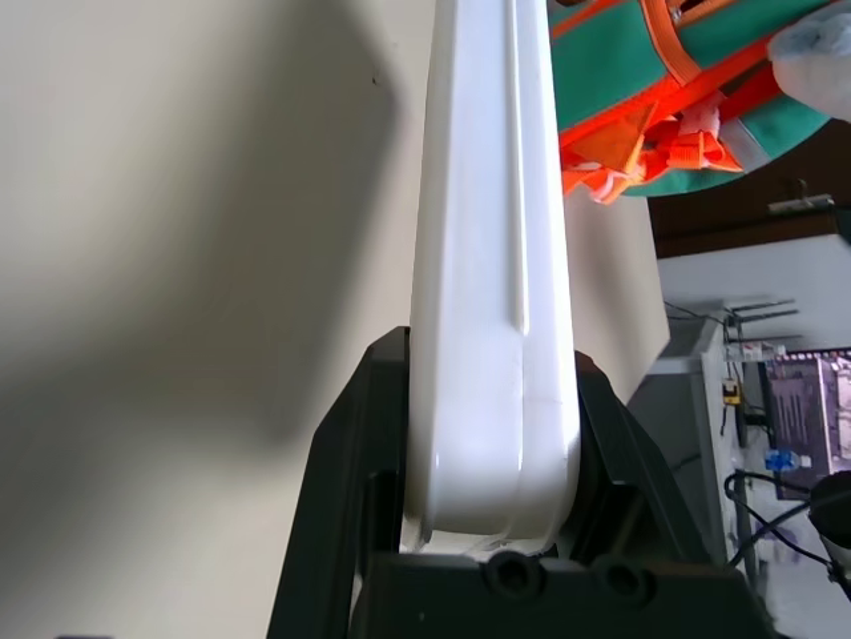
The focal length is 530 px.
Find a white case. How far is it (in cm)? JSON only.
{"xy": [495, 406], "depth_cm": 8.9}
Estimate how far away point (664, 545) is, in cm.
7.4
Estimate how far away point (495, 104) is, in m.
0.118
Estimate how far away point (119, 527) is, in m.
0.143
